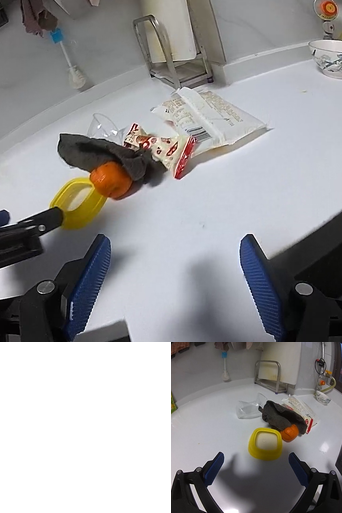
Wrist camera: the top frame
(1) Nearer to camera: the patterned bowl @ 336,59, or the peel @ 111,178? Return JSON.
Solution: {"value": "peel"}
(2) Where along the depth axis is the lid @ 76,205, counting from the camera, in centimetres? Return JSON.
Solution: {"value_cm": 27.1}
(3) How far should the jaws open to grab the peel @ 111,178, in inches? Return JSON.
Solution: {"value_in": 1.6}
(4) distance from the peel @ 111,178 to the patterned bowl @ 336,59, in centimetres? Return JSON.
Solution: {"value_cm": 40.8}
